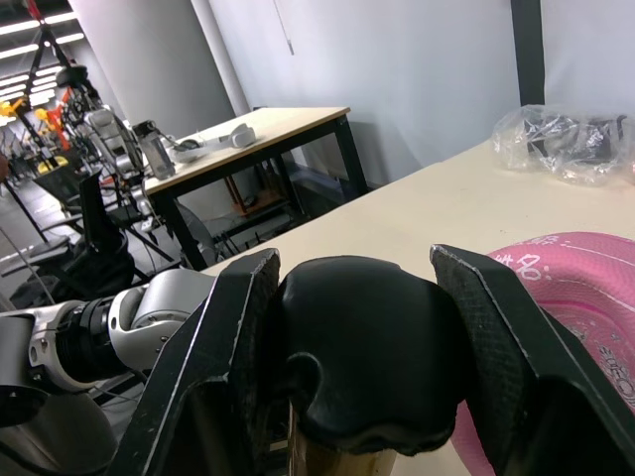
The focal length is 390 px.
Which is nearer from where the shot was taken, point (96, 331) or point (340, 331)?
point (340, 331)

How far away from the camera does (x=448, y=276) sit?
0.08 m

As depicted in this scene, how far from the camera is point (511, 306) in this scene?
64 millimetres

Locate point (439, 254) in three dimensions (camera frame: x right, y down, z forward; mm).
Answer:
(28, 4, 90)

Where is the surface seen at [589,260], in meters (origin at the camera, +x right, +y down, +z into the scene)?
(0.138, 0.012, 0.193)

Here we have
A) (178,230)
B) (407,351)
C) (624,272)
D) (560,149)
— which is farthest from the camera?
(178,230)

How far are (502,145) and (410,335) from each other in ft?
2.35

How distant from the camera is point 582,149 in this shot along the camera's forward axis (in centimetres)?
56.4

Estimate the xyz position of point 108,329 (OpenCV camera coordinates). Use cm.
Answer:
(-14.9, 6.6, 27.2)

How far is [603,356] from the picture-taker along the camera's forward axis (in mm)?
191

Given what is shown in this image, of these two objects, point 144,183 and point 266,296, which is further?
point 144,183

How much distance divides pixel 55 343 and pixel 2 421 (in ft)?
0.20

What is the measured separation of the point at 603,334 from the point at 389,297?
0.18 metres

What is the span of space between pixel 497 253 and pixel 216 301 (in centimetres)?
20.6

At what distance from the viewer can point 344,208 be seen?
78.1cm

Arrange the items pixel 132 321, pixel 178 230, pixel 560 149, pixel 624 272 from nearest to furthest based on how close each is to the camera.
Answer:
pixel 624 272, pixel 132 321, pixel 560 149, pixel 178 230

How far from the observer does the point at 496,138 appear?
2.284ft

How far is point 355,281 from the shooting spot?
77 mm

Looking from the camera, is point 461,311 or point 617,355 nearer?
point 461,311

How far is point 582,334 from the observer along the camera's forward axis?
201 millimetres

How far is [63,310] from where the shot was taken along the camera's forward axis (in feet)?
0.96

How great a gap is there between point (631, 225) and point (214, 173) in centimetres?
116.6

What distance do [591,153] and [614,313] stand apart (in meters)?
0.48
